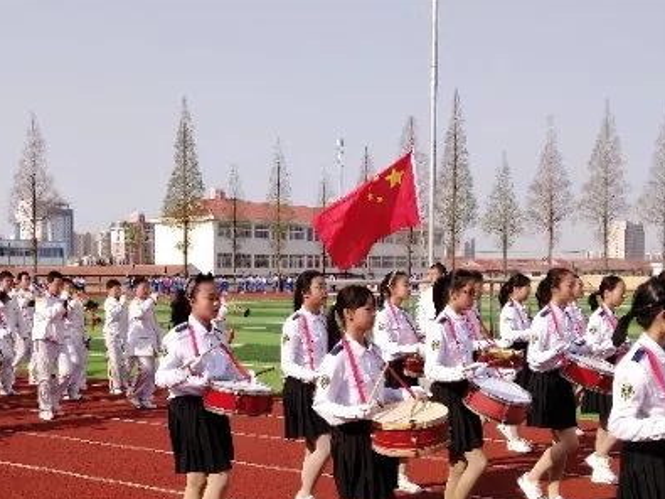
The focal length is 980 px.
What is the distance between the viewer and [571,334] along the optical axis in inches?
375

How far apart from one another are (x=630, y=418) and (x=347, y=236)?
580cm

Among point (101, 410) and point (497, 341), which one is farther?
point (101, 410)

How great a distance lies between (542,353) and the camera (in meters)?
9.09

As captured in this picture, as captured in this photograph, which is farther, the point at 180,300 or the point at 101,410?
the point at 101,410

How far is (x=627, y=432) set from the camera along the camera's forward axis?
535 centimetres

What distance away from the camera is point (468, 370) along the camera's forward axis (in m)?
7.86

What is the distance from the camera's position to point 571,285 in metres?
9.44

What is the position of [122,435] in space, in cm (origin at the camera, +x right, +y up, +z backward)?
(-288, -254, -1311)

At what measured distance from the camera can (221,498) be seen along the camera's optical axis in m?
6.89

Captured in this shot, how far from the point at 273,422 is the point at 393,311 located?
524cm

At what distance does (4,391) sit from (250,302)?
35772 mm

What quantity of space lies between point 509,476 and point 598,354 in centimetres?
165

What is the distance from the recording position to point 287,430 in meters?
8.96

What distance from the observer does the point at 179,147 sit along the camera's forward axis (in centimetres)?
6360

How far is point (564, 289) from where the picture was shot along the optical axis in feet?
30.8

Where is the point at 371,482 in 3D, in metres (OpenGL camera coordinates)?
(0.24, -1.45, -6.06)

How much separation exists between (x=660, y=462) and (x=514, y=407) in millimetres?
1851

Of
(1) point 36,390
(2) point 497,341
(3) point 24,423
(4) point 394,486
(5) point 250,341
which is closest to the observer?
(4) point 394,486

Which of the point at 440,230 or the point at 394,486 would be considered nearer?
the point at 394,486

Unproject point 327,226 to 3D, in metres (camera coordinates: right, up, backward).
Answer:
(-0.07, 0.24, -10.91)

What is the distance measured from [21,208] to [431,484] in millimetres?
60821

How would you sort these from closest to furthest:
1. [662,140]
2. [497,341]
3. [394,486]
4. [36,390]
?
[394,486] < [497,341] < [36,390] < [662,140]
